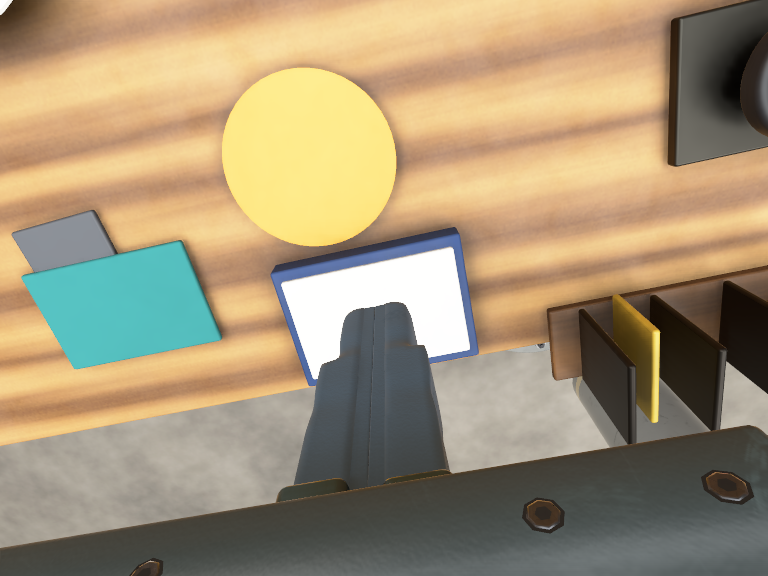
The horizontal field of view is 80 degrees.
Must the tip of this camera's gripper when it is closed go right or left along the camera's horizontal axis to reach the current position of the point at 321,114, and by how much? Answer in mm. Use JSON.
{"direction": "left", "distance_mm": 37}

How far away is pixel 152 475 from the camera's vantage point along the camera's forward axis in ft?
4.588

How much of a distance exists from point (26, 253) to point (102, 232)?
5.8 cm

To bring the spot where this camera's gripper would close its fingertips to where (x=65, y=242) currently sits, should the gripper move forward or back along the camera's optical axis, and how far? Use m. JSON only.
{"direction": "forward", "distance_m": 0.162}

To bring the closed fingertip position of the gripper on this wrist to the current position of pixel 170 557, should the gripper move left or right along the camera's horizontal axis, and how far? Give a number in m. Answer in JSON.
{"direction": "left", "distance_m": 0.027}

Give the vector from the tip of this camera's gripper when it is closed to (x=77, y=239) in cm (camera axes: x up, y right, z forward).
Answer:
(4.7, -20.8, 16.1)

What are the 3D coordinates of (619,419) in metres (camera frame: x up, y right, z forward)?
(-0.084, 0.150, 0.293)

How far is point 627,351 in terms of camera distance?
0.321 metres

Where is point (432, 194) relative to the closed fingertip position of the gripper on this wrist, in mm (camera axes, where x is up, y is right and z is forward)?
(77, 33, 155)

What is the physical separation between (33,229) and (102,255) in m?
0.046

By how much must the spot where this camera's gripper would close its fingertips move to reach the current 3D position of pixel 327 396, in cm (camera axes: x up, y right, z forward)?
(-1.1, -1.2, -4.5)

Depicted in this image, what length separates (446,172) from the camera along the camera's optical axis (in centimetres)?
30.2

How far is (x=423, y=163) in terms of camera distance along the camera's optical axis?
299 mm

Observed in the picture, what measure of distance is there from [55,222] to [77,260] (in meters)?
0.028

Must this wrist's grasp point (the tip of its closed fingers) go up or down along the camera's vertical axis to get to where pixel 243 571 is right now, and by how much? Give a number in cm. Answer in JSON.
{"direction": "down", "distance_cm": 2.0}

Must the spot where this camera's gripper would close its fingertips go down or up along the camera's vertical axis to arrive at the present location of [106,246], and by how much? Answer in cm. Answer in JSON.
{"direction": "up", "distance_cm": 4.3}

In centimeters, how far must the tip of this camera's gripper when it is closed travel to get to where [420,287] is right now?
16.2

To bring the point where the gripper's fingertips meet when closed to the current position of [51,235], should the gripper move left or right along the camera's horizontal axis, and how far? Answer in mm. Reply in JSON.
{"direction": "left", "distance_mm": 225}

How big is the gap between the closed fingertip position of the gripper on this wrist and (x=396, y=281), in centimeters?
15.9

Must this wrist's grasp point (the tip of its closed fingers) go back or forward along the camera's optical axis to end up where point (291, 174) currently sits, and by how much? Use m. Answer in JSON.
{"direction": "forward", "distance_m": 0.142}
